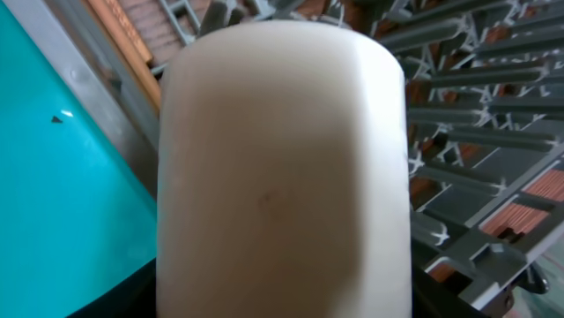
Distance of point x=240, y=210 relative to point x=27, y=298? Give it in cm. -> 21.2 centimeters
Give the depth of point x=27, y=298 relative to the camera. Give it in cm. -> 18.0 centimeters
Along the viewing direction, how far away is point x=143, y=41? Give it in cm. -> 15.7 centimeters
Verify: point x=19, y=188 has smaller depth from the camera than point x=546, y=47. Reply YES or NO. -> YES
